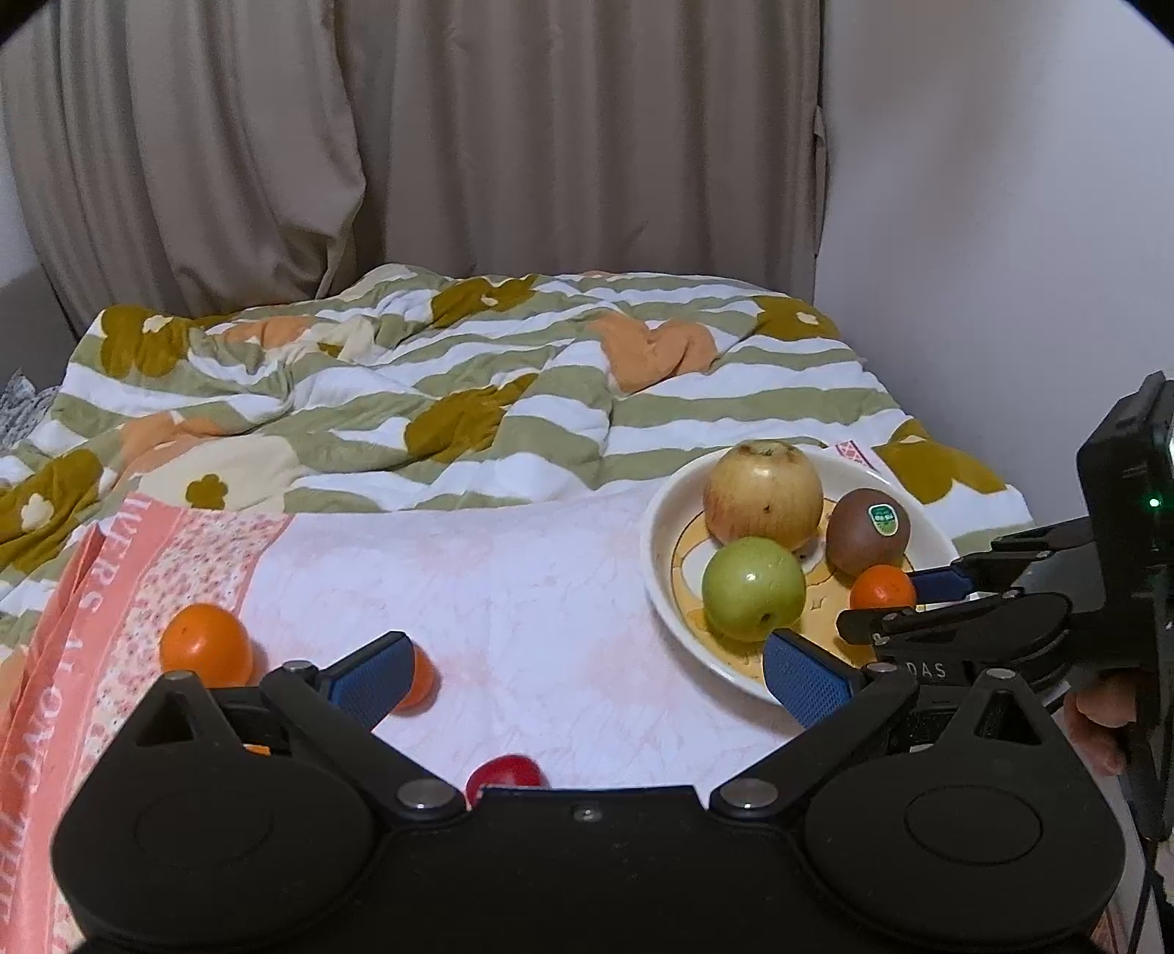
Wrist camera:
Can you tell whether the green apple is broader than 4 inches? Answer yes or no.
=> No
Camera distance of the green sticker? Reply in plain English.
=> Somewhere near 11.5 inches.
